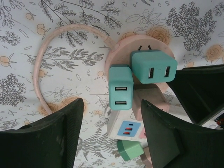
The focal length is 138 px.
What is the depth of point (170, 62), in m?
0.141
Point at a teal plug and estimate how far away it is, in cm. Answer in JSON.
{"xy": [120, 92], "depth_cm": 14.5}
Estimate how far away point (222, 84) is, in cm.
13.2
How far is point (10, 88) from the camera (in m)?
0.208
